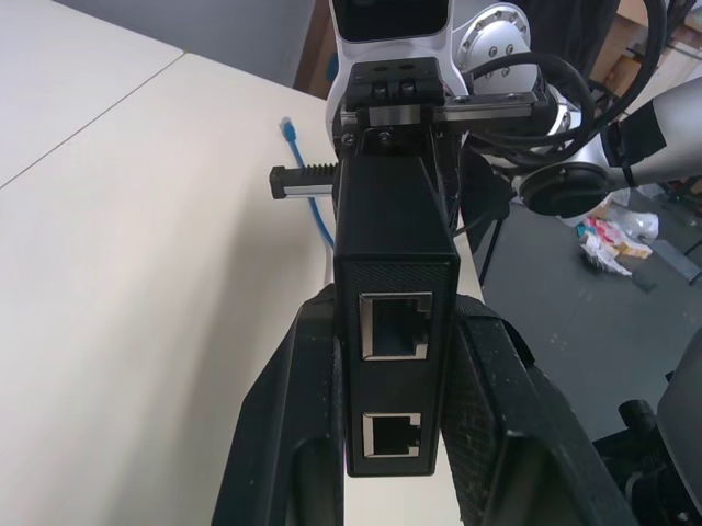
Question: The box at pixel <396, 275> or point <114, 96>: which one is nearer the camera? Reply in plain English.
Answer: Closer: the box at pixel <396, 275>

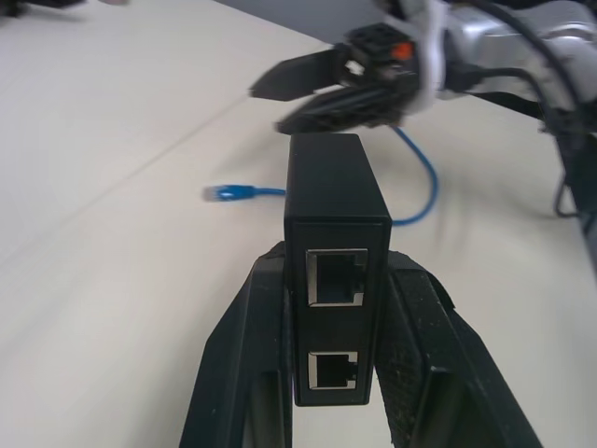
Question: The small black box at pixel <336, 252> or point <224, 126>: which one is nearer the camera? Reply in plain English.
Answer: Closer: the small black box at pixel <336, 252>

